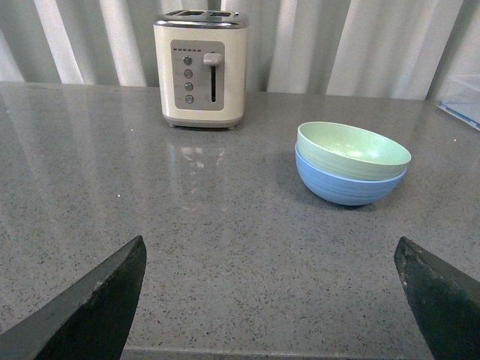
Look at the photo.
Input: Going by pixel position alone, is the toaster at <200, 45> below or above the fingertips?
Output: above
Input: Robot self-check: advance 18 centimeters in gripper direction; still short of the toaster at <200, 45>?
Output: yes
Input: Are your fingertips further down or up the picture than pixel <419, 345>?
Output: up
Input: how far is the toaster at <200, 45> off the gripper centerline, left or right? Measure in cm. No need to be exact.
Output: 7 left
